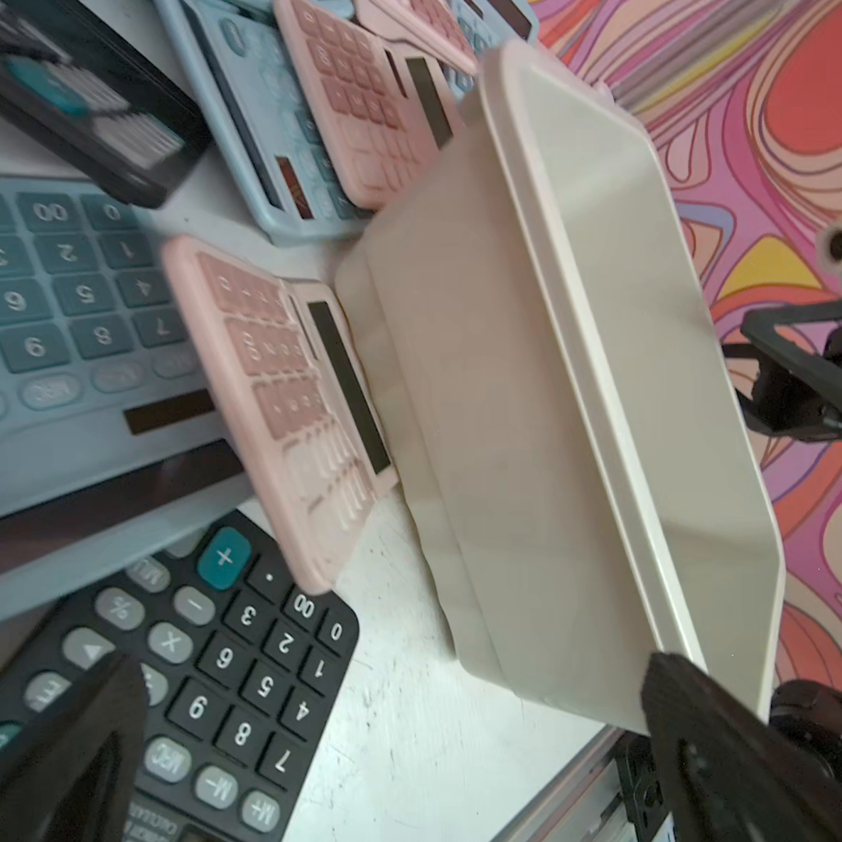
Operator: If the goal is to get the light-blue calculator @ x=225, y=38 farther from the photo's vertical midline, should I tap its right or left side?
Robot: right
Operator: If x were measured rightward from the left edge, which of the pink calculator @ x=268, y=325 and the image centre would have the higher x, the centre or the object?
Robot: the centre
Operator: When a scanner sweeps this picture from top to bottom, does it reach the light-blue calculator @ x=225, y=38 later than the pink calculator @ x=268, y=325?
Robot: no
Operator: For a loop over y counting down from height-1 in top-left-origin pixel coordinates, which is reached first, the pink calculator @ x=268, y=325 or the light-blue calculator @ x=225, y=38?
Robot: the pink calculator
